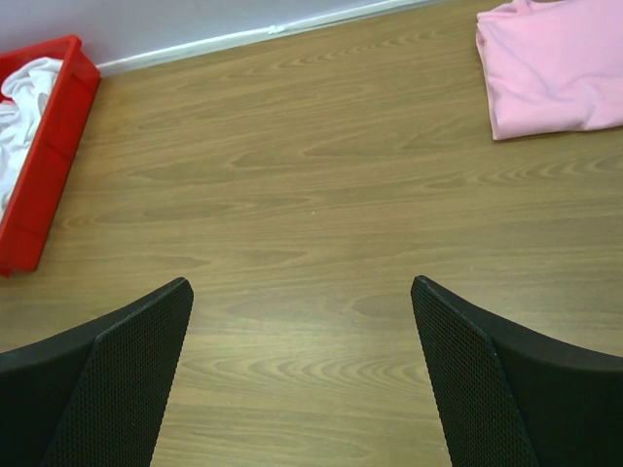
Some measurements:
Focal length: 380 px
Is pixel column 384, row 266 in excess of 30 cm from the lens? yep
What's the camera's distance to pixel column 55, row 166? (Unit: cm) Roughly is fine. About 63 cm from the camera.
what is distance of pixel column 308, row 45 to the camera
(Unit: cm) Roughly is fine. Maybe 60 cm.
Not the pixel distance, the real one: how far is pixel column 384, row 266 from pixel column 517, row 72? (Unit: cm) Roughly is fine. approx 28 cm
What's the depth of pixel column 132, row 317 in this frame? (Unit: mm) Roughly 104 mm from the viewpoint.
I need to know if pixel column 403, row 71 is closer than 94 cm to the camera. yep
